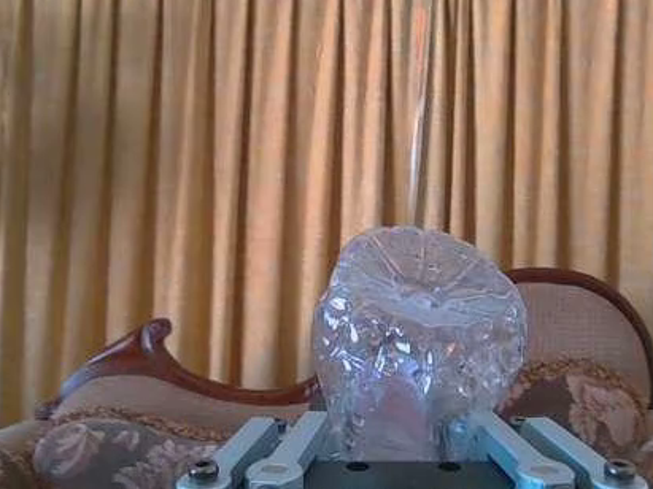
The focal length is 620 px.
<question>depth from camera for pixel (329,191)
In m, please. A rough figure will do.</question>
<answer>2.3</answer>
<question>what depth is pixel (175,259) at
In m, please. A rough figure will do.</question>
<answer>2.3</answer>
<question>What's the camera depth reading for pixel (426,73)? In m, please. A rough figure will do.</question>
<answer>2.2</answer>
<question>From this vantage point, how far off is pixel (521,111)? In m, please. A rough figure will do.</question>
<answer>2.2</answer>
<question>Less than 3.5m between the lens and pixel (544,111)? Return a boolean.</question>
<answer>True</answer>
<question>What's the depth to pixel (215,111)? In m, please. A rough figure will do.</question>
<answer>2.4</answer>
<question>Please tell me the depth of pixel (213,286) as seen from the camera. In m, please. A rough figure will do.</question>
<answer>2.3</answer>
